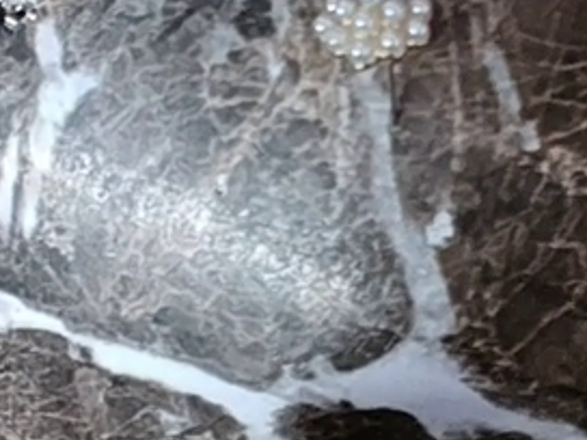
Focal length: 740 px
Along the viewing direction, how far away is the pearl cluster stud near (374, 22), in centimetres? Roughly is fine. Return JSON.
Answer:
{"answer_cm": 8}
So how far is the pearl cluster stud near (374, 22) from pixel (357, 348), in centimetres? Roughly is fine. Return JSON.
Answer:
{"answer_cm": 4}
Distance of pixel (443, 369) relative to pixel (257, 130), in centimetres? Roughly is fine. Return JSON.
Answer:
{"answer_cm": 4}
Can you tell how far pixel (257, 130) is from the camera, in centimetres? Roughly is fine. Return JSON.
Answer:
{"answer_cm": 10}
